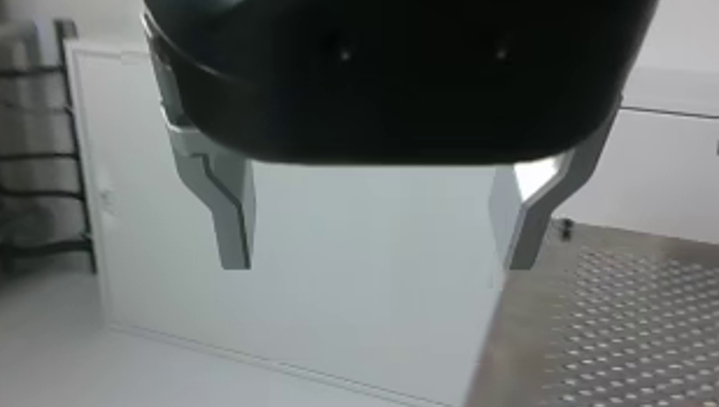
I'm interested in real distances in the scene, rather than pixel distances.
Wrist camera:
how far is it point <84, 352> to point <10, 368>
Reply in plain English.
Around 0.16 meters.

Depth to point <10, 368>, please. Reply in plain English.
I'd say 1.59 meters.

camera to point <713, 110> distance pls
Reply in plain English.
Its depth is about 1.13 meters.

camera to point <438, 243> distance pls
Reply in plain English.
That's 1.37 meters.

